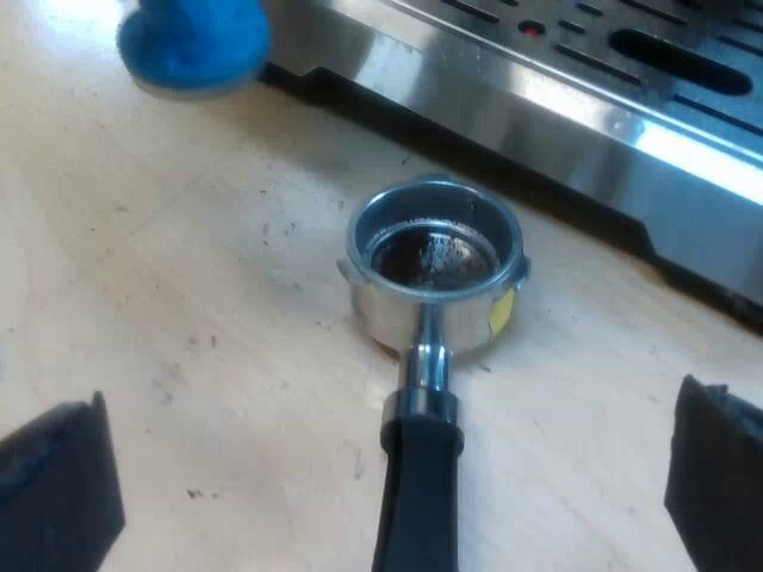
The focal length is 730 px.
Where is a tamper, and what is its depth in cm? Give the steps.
Pixel: (191, 42)
Endpoints: (117, 45), (270, 45)
Size in the image = 270 − 117 = 153 px
True size ≈ 4.9 cm
Distance = focal length × true size / size in the image = 730 × 4.9 / 153 = 23.4 cm
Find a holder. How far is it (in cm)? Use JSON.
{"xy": [435, 268], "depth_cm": 25.8}
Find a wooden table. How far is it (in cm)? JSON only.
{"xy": [204, 298], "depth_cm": 27.0}
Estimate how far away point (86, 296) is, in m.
0.268
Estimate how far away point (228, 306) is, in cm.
26.8
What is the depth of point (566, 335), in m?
0.266
